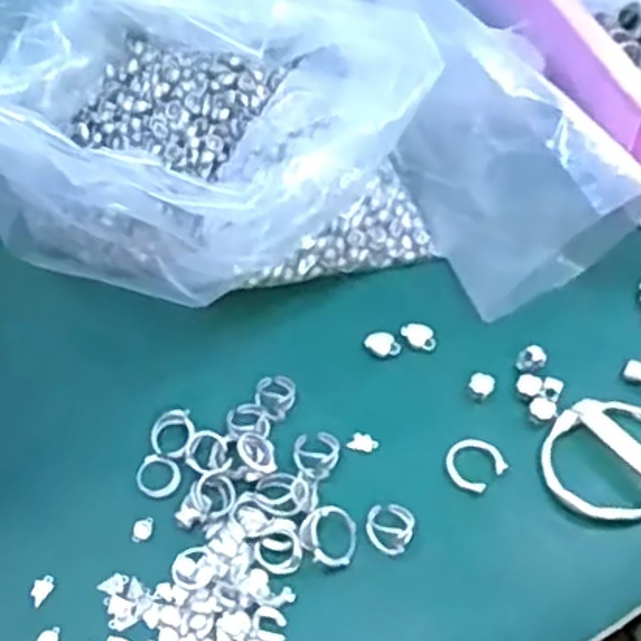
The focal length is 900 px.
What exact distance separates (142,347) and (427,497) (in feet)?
0.529

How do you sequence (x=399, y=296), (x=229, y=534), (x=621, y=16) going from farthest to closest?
(x=621, y=16) > (x=399, y=296) > (x=229, y=534)

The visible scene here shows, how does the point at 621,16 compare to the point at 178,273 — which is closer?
the point at 178,273

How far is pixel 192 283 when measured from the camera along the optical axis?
0.440 meters

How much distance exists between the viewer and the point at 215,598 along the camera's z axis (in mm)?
382

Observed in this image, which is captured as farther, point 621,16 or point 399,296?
point 621,16

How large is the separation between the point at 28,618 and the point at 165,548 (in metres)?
0.068

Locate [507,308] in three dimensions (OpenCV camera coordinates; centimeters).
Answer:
(9.4, -0.4, 48.2)

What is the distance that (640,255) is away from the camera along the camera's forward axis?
1.674ft

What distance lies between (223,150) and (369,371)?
134 millimetres

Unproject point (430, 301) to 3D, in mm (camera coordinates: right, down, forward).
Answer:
(56, -9, 487)

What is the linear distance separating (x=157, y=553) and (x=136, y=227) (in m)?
0.171

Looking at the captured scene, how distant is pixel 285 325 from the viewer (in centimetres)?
47.5

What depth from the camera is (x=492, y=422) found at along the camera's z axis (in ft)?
1.469

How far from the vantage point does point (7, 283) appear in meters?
0.469

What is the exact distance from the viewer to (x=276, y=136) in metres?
0.464

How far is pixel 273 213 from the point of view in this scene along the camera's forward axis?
437 millimetres

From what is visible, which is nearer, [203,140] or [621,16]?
[203,140]

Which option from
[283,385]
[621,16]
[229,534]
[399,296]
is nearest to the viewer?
[229,534]

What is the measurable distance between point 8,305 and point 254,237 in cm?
13.8

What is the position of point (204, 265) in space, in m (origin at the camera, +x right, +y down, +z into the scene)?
(-0.057, -0.026, 0.441)

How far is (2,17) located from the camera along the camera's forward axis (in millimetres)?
465

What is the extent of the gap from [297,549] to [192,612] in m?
0.055
